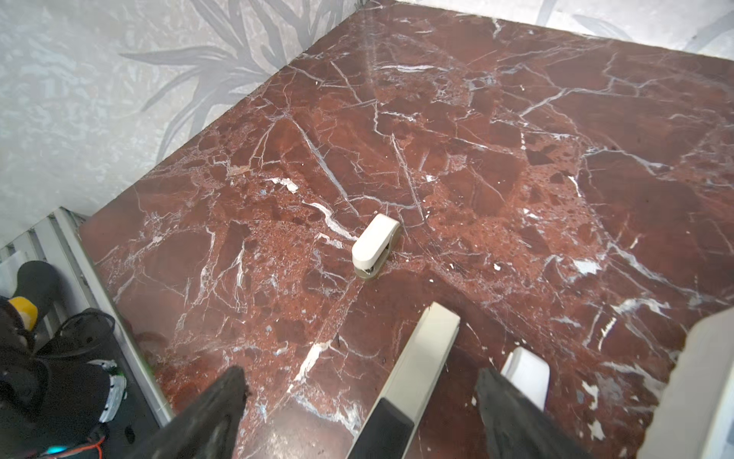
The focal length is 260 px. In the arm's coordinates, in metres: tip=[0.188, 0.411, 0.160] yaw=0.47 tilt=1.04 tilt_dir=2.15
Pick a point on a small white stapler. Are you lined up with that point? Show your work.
Small white stapler: at (371, 251)
Spot straight below the gripper: (382, 391)
Error right in the image ≈ -0.005 m
Error up in the image ≈ 0.107 m
Image right, in the arm's axes = (cos(yaw), sin(yaw)) = (cos(0.47), sin(0.47)) = (0.892, 0.453)
Image up, in the arm's axes = (-sin(yaw), cos(yaw)) = (-0.453, 0.892)
Move = error right * image right + error up * image up = -0.005 * (0.892, 0.453) + 0.107 * (-0.453, 0.892) = (-0.053, 0.093) m
New position = tip + move = (0.188, 0.411) + (-0.053, 0.093) = (0.135, 0.504) m
Length of the move = sqrt((-0.053)^2 + 0.093^2) = 0.107 m
Lined up (within 0.02 m)? 0.107 >= 0.02, so no
